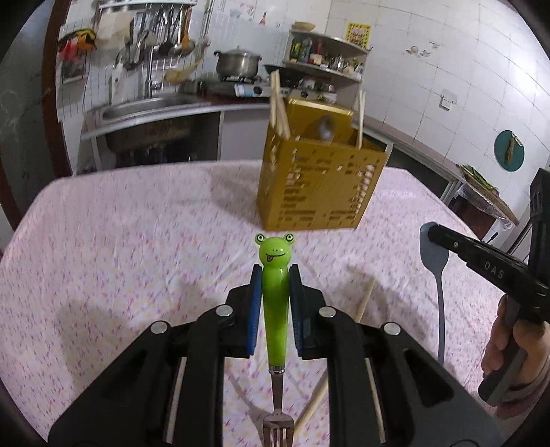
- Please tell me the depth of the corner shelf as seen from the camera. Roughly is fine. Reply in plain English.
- 1.44 meters from the camera.
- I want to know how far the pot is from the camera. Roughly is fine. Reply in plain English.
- Looks like 0.91 meters.
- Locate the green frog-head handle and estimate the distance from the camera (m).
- <275, 292>, 0.11 meters
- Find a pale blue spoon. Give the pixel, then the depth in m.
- I can't find the pale blue spoon in this picture.
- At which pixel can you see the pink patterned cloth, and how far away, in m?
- <120, 241>, 0.21 meters
